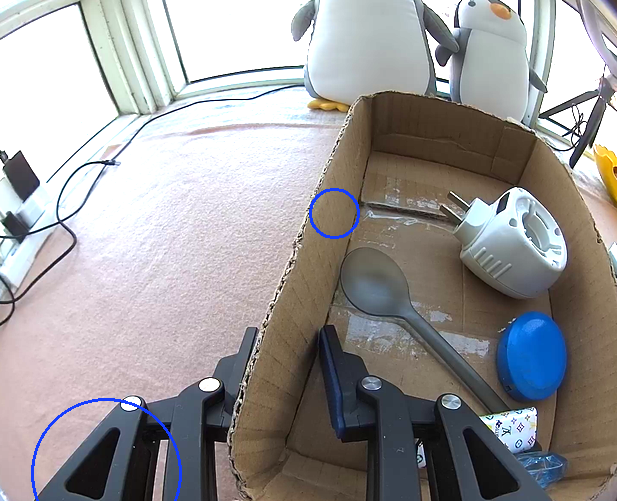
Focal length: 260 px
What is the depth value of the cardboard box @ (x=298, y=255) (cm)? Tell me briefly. Close to 9.0 centimetres.
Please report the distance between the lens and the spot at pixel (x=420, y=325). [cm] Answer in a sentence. I'd say 12.4 centimetres.
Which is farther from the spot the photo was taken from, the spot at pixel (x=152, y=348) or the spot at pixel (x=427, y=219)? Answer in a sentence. That's the spot at pixel (x=427, y=219).
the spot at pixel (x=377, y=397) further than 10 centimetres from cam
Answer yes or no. No.
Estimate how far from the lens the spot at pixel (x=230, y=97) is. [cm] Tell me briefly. Roughly 39.0 centimetres from the viewpoint.
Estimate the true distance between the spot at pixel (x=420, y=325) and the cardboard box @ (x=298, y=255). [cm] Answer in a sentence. That's roughly 8.0 centimetres.
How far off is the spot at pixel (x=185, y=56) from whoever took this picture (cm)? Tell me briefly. Estimated at 39.0 centimetres.
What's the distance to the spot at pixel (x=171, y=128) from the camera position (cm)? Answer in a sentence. Its depth is about 34.0 centimetres.
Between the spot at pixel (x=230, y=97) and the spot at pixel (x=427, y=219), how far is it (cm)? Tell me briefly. Around 39.1 centimetres, point to point.
